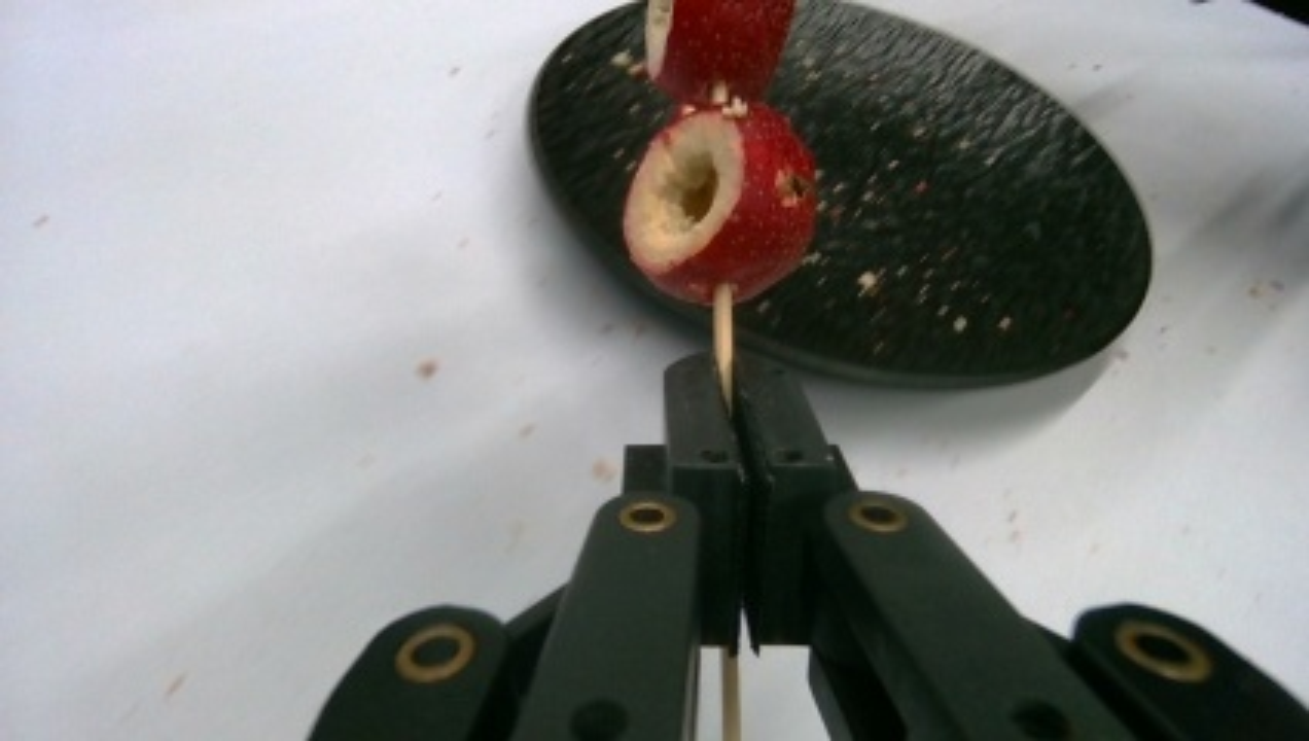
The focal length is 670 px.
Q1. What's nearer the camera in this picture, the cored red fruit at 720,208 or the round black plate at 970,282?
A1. The nearer one is the cored red fruit.

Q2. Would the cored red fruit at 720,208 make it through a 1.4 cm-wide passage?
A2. No

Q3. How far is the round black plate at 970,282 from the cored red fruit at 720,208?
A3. 15.2 cm

